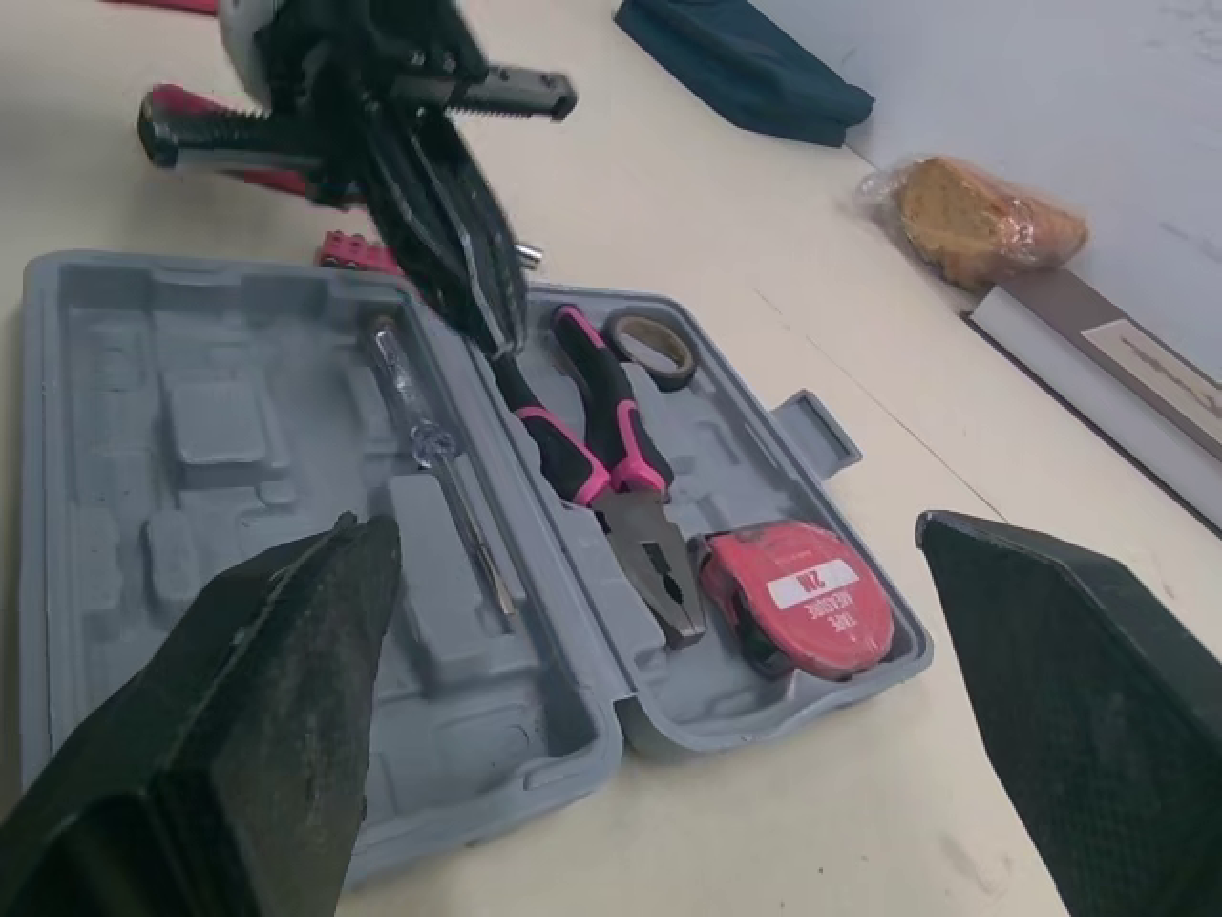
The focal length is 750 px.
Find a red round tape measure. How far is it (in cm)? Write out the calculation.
Pixel: (799, 597)
Endpoints: (754, 527), (850, 675)
Span in pixels = √((850 − 754)² + (675 − 527)²) = 176 px
True span ≈ 5.7 cm
Depth = focal length × true span / span in pixels = 750 × 5.7 / 176 = 24.3 cm
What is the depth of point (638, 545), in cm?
23.8
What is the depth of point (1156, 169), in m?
0.612
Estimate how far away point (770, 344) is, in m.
0.403
